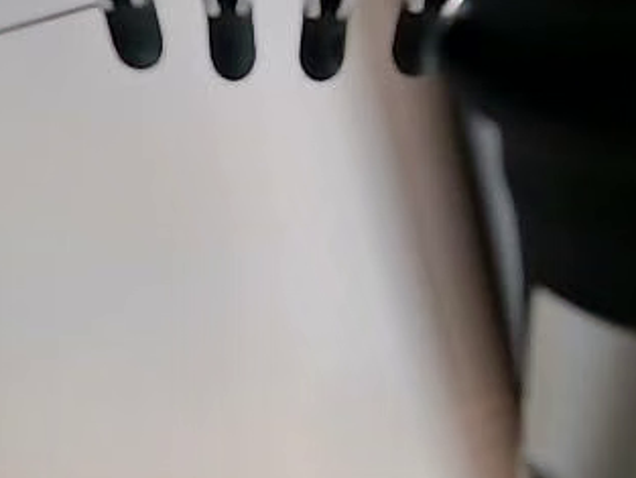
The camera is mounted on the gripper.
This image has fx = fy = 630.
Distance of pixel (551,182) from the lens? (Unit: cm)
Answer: 7.7 cm
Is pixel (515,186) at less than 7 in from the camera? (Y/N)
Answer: Y
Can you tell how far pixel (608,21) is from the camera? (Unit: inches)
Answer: 2.3 in
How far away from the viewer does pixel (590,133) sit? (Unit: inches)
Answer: 3.3 in
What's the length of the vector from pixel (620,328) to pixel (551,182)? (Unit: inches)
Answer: 1.4 in
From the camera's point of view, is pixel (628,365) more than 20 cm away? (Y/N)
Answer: N
